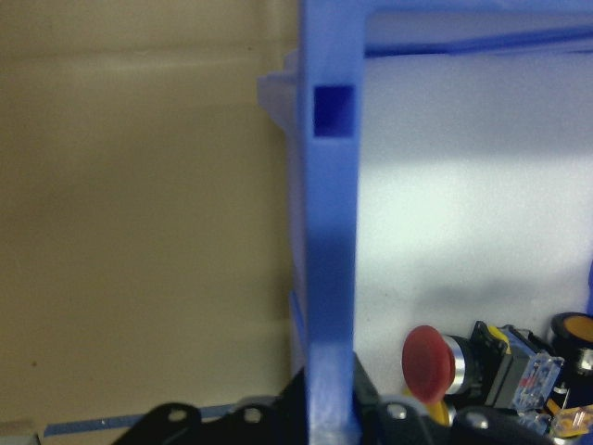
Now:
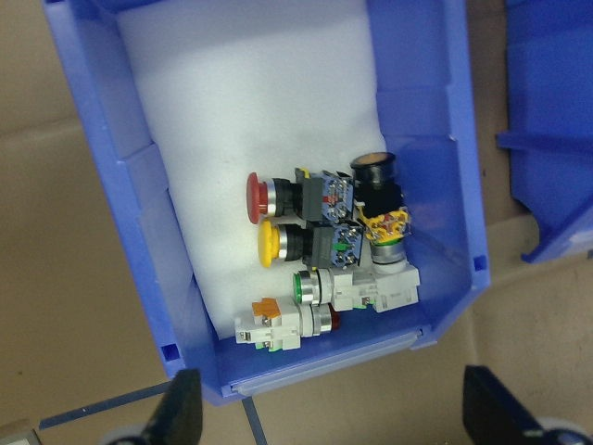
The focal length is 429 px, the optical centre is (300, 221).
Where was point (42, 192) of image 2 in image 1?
[106, 142]
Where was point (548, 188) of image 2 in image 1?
out of view
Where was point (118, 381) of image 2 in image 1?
[151, 395]
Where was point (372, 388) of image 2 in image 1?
out of view
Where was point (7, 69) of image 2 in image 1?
out of view
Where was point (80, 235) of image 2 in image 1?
[143, 208]
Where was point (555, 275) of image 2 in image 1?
out of view
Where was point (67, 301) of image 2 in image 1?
[109, 288]
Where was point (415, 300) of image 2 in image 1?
hidden
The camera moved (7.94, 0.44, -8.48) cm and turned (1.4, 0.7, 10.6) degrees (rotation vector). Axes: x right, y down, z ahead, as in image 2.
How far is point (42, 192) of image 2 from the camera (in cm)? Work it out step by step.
Match in image 1: (106, 142)
Lens distortion: small
With the camera's turn undone = (106, 142) rotated by (-1.4, -0.7, -10.6) degrees = (90, 190)
Parallax in x = 90 − 42 = 48 px
Pixels from centre = 90 − 300 = -210 px
Depth = (focal length × move right − pixels from centre × move ahead) / parallax = (429 × 7.94 − (-210) × (-8.48)) / 48 = (3406.26 − 1780.8) / 48 = 1625.46 / 48 = 33.9 cm
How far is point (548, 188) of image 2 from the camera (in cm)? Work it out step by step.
Match in image 1: out of view, so can't triangulate
Depth ≈ 35.1 cm
